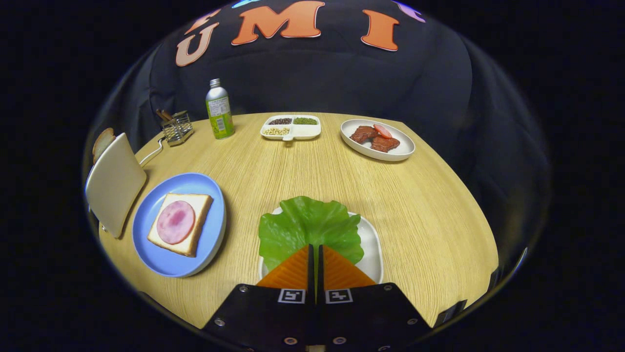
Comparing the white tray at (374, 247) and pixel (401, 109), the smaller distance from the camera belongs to the white tray at (374, 247).
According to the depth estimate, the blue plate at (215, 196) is 212 millimetres from the camera.
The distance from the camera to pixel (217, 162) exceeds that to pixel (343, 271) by 208 millimetres.
